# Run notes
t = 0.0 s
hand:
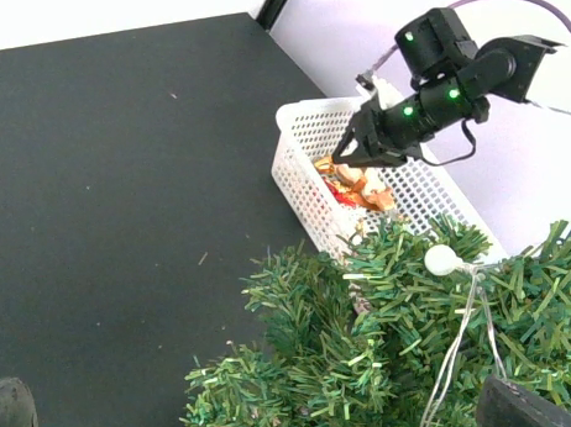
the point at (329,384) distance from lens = 25.0 cm
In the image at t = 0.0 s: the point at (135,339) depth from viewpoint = 48.9 cm
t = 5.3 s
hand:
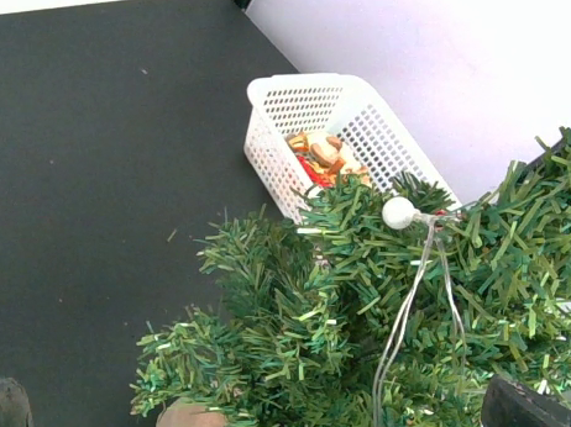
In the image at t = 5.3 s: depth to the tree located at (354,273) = 24.0 cm
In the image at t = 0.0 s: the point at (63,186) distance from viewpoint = 54.9 cm
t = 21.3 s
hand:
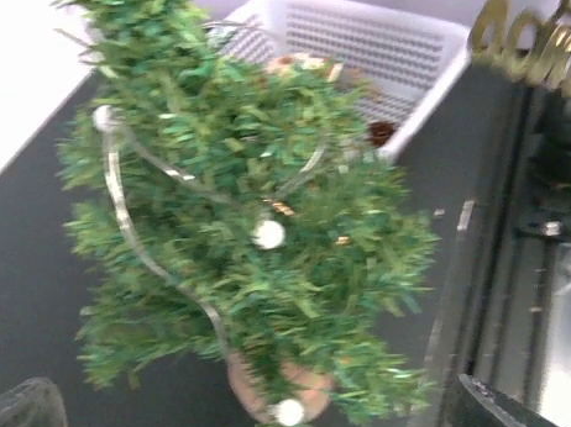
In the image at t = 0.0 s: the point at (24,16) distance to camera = 60.5 cm
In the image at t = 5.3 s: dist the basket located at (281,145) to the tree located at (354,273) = 38.2 cm
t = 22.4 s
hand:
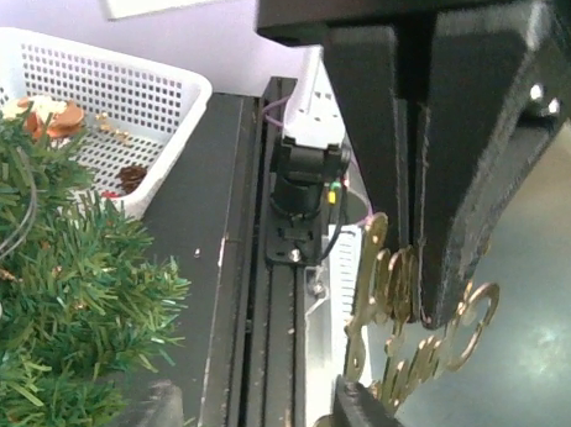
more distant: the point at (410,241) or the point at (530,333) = the point at (530,333)
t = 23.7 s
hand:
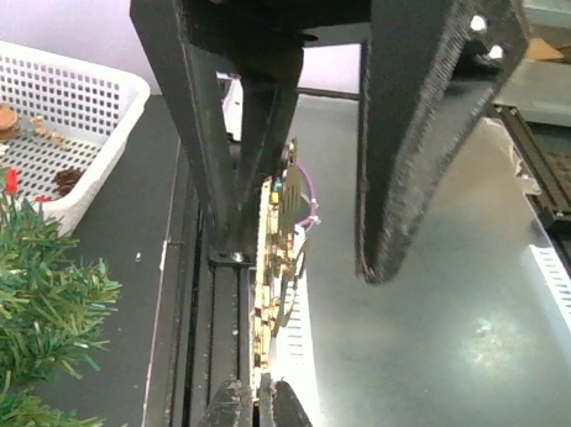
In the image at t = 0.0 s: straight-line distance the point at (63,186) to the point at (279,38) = 63.5 cm
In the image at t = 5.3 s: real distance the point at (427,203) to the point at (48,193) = 41.7 cm
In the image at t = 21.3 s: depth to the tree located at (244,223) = 22.5 cm
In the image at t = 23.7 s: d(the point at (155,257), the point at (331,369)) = 24.3 cm
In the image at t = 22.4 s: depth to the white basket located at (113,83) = 68.4 cm
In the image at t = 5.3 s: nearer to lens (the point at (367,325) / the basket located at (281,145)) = the point at (367,325)
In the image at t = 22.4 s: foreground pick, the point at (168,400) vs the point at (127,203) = the point at (168,400)
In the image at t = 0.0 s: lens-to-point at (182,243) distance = 58.5 cm
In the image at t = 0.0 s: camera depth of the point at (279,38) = 103.1 cm
